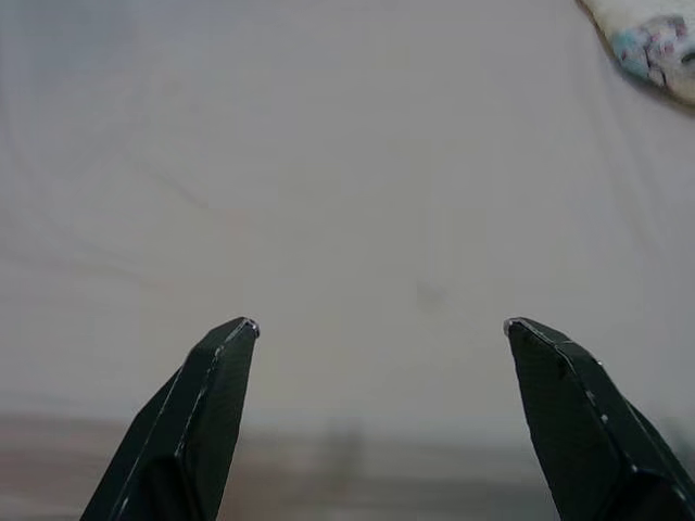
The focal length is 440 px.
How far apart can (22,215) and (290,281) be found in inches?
10.34

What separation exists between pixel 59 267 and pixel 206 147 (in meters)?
0.180

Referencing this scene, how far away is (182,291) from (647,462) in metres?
0.344

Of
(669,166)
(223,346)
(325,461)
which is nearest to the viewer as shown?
(223,346)

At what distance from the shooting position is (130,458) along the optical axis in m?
0.066

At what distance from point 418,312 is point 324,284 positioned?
0.260 ft

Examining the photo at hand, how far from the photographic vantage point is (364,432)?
0.306 metres

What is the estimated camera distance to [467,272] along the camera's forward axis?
37.5 cm

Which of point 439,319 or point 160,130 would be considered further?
point 160,130

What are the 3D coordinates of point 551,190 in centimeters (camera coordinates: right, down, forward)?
(19.9, -6.9, 44.1)

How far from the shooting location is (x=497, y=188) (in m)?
0.438

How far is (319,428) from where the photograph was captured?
0.306 metres

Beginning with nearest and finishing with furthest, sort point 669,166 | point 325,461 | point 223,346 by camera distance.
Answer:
point 223,346, point 325,461, point 669,166

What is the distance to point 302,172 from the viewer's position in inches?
17.39

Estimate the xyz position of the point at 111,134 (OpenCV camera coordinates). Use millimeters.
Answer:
(-257, -135, 472)

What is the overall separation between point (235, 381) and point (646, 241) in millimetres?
431

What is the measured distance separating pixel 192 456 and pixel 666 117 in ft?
2.065

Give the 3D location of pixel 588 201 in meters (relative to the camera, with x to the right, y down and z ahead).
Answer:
(0.232, -0.058, 0.433)

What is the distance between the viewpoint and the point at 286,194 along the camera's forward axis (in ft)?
1.386

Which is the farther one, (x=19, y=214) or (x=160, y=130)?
(x=160, y=130)

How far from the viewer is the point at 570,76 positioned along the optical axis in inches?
22.43

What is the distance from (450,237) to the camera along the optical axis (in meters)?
0.398

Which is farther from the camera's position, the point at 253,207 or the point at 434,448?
the point at 253,207
